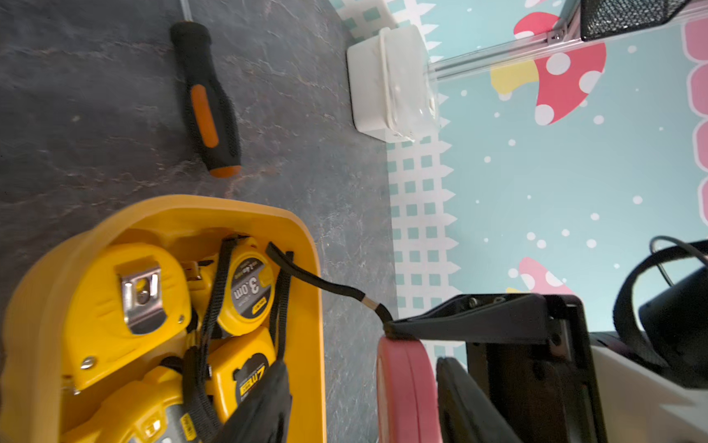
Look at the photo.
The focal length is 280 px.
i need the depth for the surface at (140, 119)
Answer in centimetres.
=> I'd estimate 17.3 centimetres.
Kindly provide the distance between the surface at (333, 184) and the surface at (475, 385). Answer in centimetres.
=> My estimate is 35.3 centimetres.
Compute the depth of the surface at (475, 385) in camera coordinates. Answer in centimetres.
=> Somewhere near 7.9 centimetres.
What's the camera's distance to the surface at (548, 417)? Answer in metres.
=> The depth is 0.136 metres.
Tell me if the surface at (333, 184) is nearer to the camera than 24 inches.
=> Yes.
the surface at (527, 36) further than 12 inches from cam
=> Yes.
